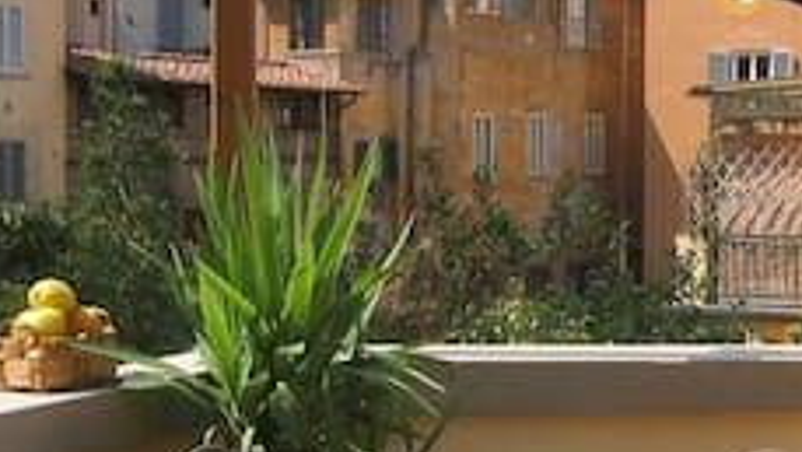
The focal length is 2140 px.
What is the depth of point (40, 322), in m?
3.54
